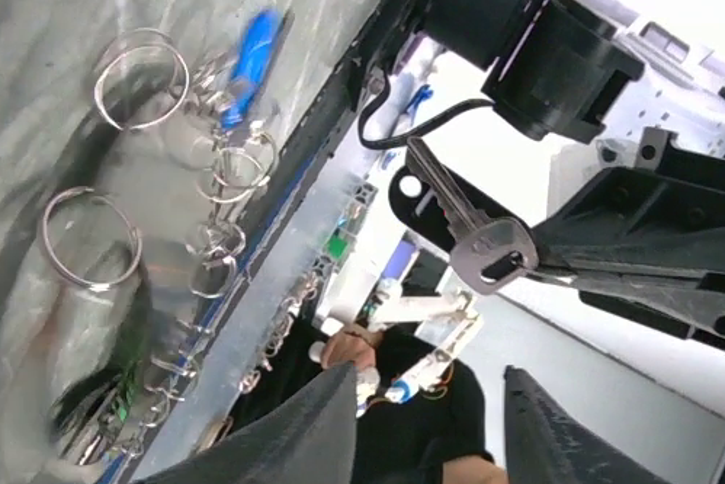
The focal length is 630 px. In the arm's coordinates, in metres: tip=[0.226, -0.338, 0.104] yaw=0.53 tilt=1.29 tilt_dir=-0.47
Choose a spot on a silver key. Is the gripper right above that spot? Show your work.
Silver key: pixel (494, 256)
Where the gripper would land: (49, 182)
Gap right in the picture ≈ 0.024 m
Gap up in the picture ≈ -0.051 m
Picture right, in the arm's axes = (cos(yaw), sin(yaw)) = (cos(0.53), sin(0.53)) = (0.863, 0.506)
Picture up, in the arm's axes = (-sin(yaw), cos(yaw)) = (-0.506, 0.863)
Move = gap right × picture right + gap up × picture up = 0.024 × (0.863, 0.506) + (-0.051) × (-0.506, 0.863) = (0.047, -0.032) m
New position = tip + move = (0.226, -0.338) + (0.047, -0.032) = (0.273, -0.370) m
Distance to move = √(0.047² + (-0.032)²) = 0.057 m
Lined up (within 0.02 m)? 0.057 ≥ 0.02, so no
